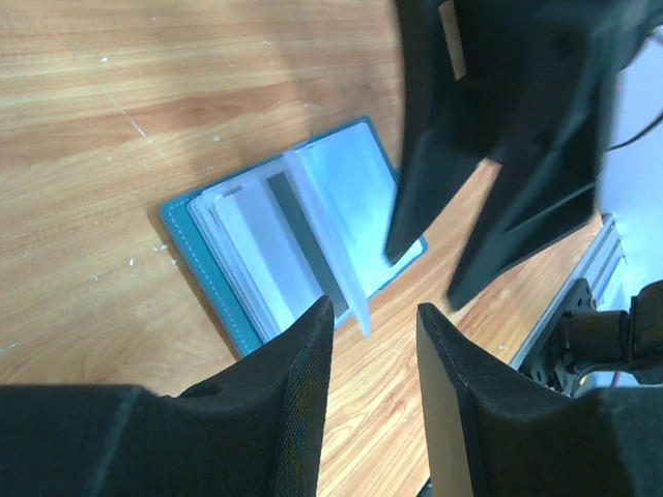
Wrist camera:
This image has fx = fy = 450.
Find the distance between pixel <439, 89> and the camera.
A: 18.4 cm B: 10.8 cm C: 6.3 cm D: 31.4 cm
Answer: A: 18.4 cm
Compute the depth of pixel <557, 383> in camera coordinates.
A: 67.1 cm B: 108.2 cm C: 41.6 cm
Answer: C: 41.6 cm
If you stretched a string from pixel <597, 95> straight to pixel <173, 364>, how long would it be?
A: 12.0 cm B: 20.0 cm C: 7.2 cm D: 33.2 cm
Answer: B: 20.0 cm
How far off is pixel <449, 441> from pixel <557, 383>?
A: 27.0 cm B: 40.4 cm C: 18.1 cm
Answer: B: 40.4 cm
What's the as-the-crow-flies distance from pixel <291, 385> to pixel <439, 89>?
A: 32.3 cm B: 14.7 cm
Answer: B: 14.7 cm
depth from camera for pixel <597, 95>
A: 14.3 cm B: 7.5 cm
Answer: A: 14.3 cm
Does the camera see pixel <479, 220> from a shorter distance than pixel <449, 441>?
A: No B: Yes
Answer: A: No
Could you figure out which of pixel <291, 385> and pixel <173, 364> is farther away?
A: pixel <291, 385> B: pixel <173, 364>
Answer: B: pixel <173, 364>
